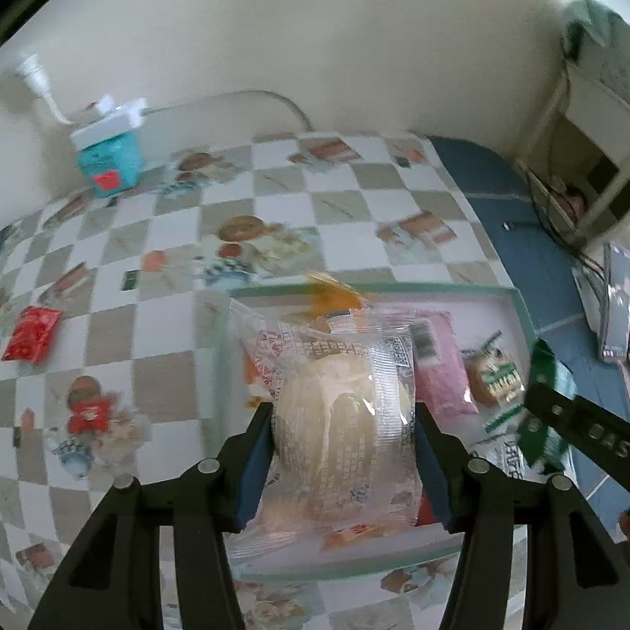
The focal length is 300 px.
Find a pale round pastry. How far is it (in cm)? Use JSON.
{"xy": [326, 427], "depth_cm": 9.9}
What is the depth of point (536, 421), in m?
0.142
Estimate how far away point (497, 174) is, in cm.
42.3
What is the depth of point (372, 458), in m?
0.102
